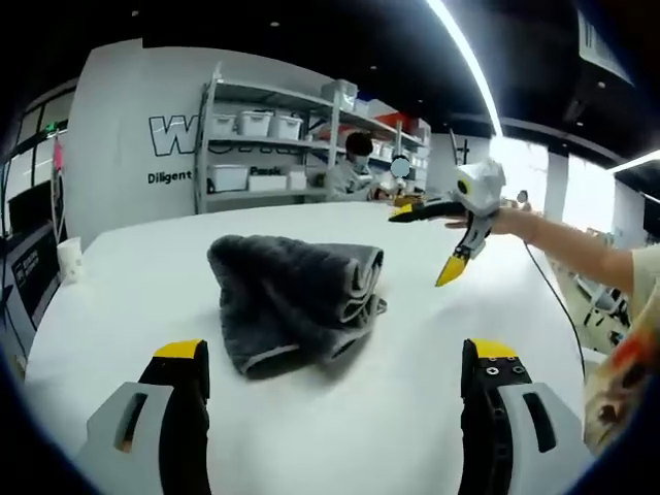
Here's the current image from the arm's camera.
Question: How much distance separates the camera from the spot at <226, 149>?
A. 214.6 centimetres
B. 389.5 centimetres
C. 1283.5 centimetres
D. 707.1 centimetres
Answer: A

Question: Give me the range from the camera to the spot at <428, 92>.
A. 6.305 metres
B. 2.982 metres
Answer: B

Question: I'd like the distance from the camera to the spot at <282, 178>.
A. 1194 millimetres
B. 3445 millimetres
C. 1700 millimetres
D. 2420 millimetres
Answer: D

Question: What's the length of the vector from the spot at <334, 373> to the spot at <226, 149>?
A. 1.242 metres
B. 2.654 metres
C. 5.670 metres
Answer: B

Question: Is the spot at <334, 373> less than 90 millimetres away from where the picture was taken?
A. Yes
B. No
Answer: B

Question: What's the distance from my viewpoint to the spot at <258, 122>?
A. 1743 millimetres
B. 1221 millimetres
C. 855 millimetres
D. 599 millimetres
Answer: A

